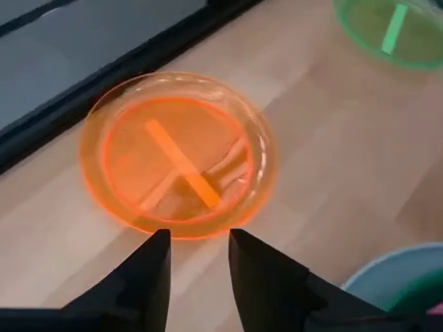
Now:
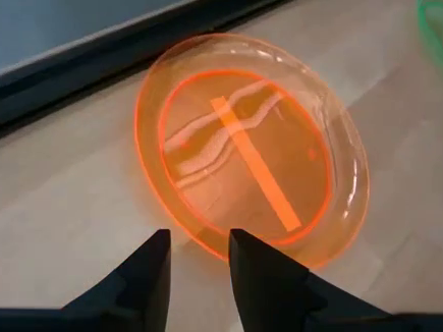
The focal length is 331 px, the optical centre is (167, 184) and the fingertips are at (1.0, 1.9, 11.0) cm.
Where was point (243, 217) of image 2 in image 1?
[173, 204]
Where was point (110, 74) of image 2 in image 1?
[63, 123]
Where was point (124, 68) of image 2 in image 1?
[75, 116]
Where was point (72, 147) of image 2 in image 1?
[38, 178]
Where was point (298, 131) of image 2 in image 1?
[219, 132]
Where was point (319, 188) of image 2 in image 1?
[237, 172]
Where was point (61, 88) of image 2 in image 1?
[24, 140]
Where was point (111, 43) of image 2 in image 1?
[58, 102]
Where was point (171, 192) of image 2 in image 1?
[112, 196]
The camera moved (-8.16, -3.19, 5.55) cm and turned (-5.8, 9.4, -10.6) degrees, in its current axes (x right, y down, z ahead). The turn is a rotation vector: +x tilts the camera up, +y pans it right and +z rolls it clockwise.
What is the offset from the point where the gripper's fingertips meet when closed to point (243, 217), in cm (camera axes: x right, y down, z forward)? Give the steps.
In image 1: (173, 204)
Lens distortion: small
With the camera's turn undone = (173, 204) rotated by (5.8, -9.4, 10.6) degrees = (118, 166)
Disparity in x = 118 - 243 = -125 px
Pixels from centre = 118 - 167 = -49 px
Depth = (focal length * move right - pixels from centre * move ahead) / disparity = (331 * (-8.16) - (-49) * 5.55) / (-125) = (-2700.96 - (-271.95)) / (-125) = -2429.01 / (-125) = 19.4 cm
Right of the camera = (x - centre x) * depth / focal length = (243 - 167) * 19.4 / 331 = 4.5 cm
Down from the camera = (y - centre y) * depth / focal length = (217 - 184) * 19.4 / 331 = 1.9 cm
Offset = (right, down, depth) - fingertips = (4.5, 1.9, 19.4) - (1.0, 1.9, 11.0) = (3.5, 0.0, 8.4) cm
If I closed now, would that point be between the fingertips? no
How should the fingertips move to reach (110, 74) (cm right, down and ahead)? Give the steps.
In image 1: (63, 123)
Lens distortion: small
With the camera's turn undone = (63, 123) rotated by (5.8, -9.4, 10.6) degrees = (14, 57)
Disparity in x = 14 - 110 = -96 px
Pixels from centre = 14 - 167 = -153 px
Depth = (focal length * move right - pixels from centre * move ahead) / disparity = (331 * (-8.16) - (-153) * 5.55) / (-96) = (-2700.96 - (-849.15)) / (-96) = -1851.81 / (-96) = 19.3 cm
Right of the camera = (x - centre x) * depth / focal length = (110 - 167) * 19.3 / 331 = -3.3 cm
Down from the camera = (y - centre y) * depth / focal length = (74 - 184) * 19.3 / 331 = -6.4 cm
Offset = (right, down, depth) - fingertips = (-3.3, -6.4, 19.3) - (1.0, 1.9, 11.0) = (-4.3, -8.3, 8.3) cm
If I closed now, would that point be between the fingertips? no
